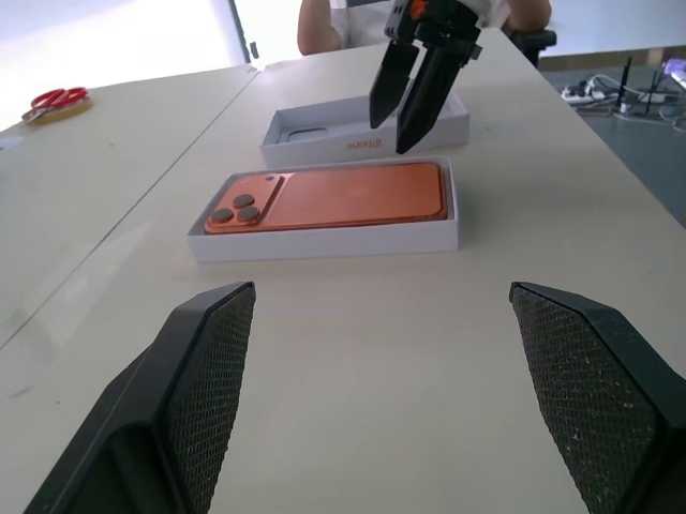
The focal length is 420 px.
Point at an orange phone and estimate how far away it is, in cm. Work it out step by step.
Position in the image: (399, 193)
Endpoints: (216, 205), (443, 191)
Apparent size = √((443 - 216)² + (205 - 191)²) = 227 px
True size ≈ 16.0 cm
Depth = focal length · true size / apparent size = 420 · 16.0 / 227 = 29.6 cm
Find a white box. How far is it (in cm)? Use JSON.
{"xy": [422, 236], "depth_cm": 25.3}
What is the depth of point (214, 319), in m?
0.077
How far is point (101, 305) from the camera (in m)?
0.275
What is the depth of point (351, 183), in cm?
30.3
